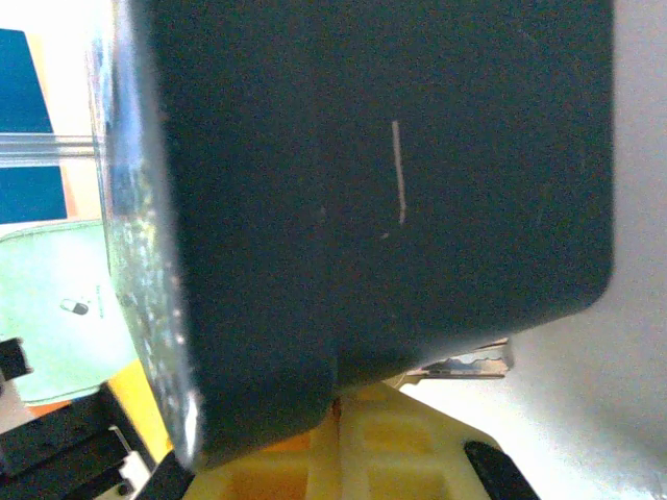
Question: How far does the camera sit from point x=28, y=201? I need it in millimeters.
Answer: 696 mm

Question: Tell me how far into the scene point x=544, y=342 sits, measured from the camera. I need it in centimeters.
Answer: 8.8 cm

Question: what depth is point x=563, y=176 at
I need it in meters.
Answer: 0.069 m

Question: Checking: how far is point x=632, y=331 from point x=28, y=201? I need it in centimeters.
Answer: 85.2 cm

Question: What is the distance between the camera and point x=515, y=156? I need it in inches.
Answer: 2.6 in

